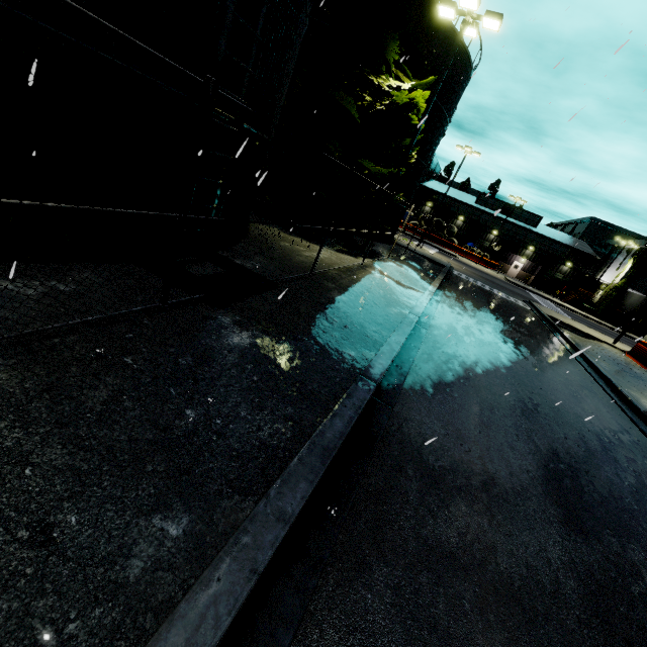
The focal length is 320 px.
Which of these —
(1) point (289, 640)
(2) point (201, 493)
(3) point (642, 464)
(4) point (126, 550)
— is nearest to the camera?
(1) point (289, 640)

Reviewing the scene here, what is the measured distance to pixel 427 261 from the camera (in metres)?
26.2

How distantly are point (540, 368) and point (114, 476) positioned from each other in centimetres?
1240

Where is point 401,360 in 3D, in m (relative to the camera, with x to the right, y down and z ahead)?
(1.69, 0.80, 6.98)

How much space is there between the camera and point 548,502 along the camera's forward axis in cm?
472

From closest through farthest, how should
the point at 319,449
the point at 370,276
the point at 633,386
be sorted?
the point at 319,449, the point at 370,276, the point at 633,386

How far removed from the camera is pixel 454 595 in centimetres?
297

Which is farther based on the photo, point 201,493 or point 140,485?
point 201,493

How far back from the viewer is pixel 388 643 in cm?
245

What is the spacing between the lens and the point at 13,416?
2.79 meters

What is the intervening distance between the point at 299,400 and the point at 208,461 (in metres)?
1.72

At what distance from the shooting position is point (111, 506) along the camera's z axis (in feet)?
8.70

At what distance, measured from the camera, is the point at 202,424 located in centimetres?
375

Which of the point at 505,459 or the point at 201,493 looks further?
the point at 505,459

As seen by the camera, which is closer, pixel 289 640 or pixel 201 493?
pixel 289 640

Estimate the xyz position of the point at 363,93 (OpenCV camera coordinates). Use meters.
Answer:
(1.70, -9.79, 13.77)

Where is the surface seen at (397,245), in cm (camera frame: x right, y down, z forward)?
(637, -672, 2775)

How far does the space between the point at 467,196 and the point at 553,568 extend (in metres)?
68.5

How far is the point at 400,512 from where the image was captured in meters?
3.56

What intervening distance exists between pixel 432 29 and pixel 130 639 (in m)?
19.0

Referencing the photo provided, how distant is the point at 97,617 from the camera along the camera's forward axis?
2127 mm

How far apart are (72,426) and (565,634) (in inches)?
198

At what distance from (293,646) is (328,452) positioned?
1548mm
